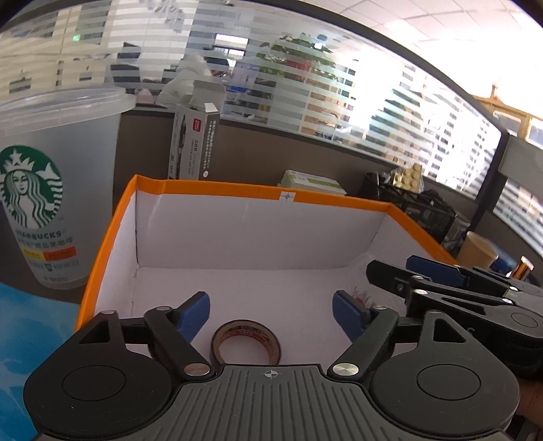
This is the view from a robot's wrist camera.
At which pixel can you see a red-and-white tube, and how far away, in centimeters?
No red-and-white tube visible
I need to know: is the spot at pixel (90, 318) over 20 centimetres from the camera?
Nope
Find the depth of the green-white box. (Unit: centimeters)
38.7
